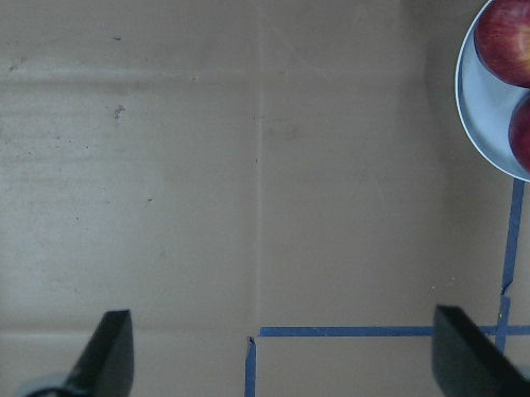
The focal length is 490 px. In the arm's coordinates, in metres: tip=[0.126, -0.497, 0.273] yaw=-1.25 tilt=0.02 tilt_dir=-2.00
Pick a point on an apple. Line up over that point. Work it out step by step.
Apple: pixel (528, 31)
Spot straight below the gripper: (254, 172)
Error right in the image: about 0.191 m
Error up in the image: about 0.109 m
Image right, in the arm's axes = (cos(yaw), sin(yaw)) = (cos(-1.25), sin(-1.25)) = (0.315, -0.949)
Image up, in the arm's axes = (-sin(yaw), cos(yaw)) = (0.949, 0.315)
Move = error right * image right + error up * image up = 0.191 * (0.315, -0.949) + 0.109 * (0.949, 0.315) = (0.164, -0.147) m
New position = tip + move = (0.126, -0.497) + (0.164, -0.147) = (0.290, -0.644) m
Distance to move = sqrt(0.164^2 + (-0.147)^2) = 0.220 m
Lined up already (within 0.02 m)? 0.220 >= 0.02, so no
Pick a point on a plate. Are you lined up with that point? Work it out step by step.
Plate: pixel (488, 100)
Spot straight below the gripper: (254, 172)
Error right in the image: about 0.197 m
Error up in the image: about 0.059 m
Image right, in the arm's axes = (cos(yaw), sin(yaw)) = (cos(-1.25), sin(-1.25)) = (0.315, -0.949)
Image up, in the arm's axes = (-sin(yaw), cos(yaw)) = (0.949, 0.315)
Move = error right * image right + error up * image up = 0.197 * (0.315, -0.949) + 0.059 * (0.949, 0.315) = (0.118, -0.168) m
New position = tip + move = (0.126, -0.497) + (0.118, -0.168) = (0.244, -0.665) m
Distance to move = sqrt(0.118^2 + (-0.168)^2) = 0.205 m
Lined up (within 0.02 m)? 0.205 >= 0.02, so no
